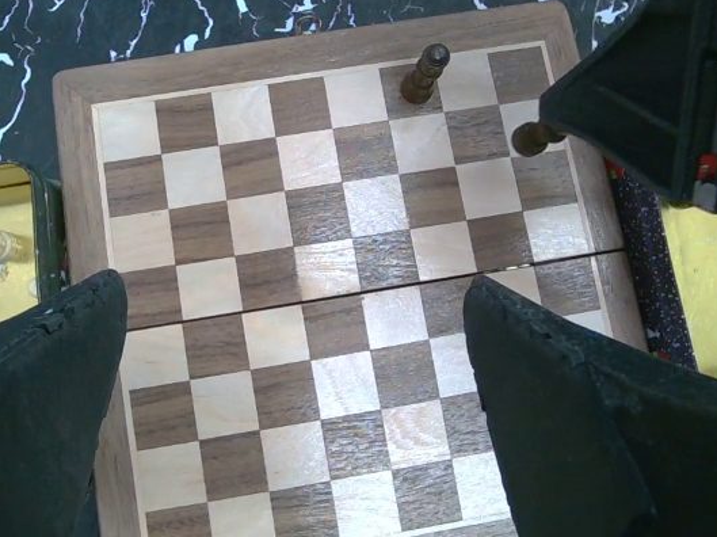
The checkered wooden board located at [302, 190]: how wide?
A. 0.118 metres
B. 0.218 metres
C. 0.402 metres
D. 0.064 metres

A.

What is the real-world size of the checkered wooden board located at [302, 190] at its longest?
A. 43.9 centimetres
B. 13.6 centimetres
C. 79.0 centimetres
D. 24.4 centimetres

D.

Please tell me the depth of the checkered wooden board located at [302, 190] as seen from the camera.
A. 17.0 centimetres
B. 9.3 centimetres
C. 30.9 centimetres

C.

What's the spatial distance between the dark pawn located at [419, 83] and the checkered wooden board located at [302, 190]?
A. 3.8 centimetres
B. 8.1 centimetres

B.

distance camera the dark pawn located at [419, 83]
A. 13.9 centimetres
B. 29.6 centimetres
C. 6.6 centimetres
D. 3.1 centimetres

B.

